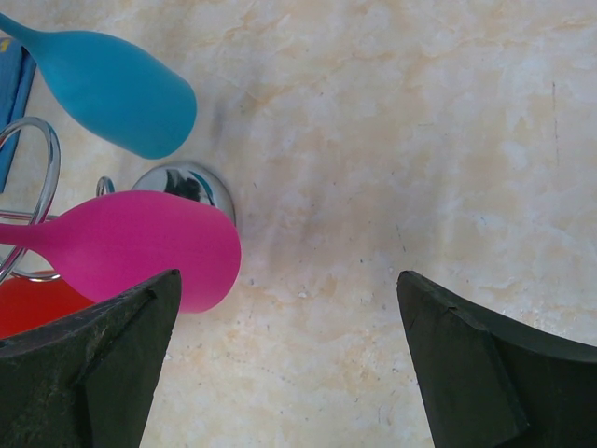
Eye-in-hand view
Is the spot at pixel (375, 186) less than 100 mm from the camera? no
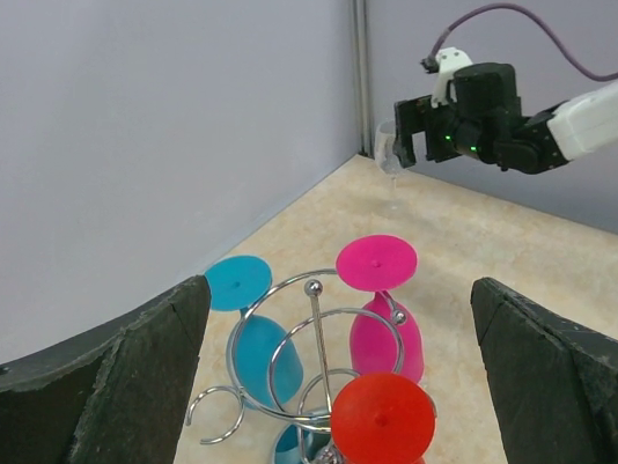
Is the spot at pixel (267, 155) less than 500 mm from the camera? no
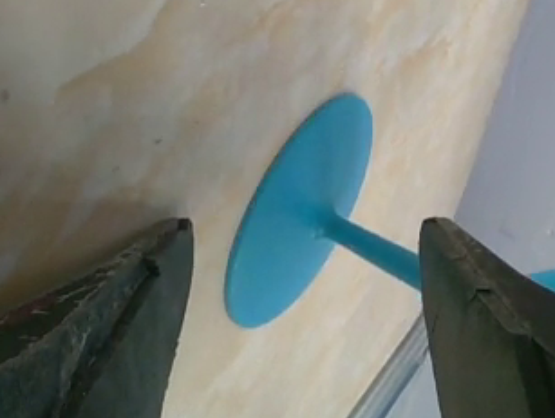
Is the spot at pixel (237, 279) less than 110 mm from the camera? no
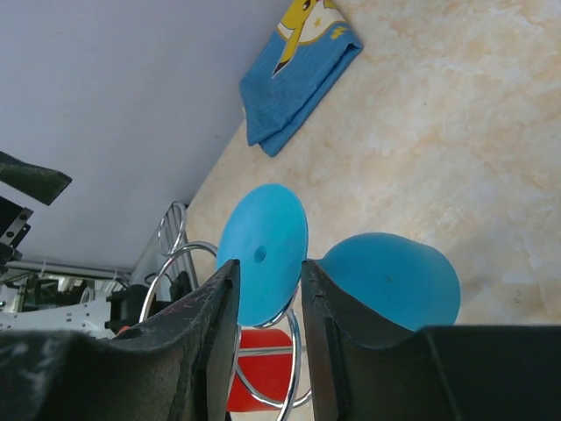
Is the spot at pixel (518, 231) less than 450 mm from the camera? yes
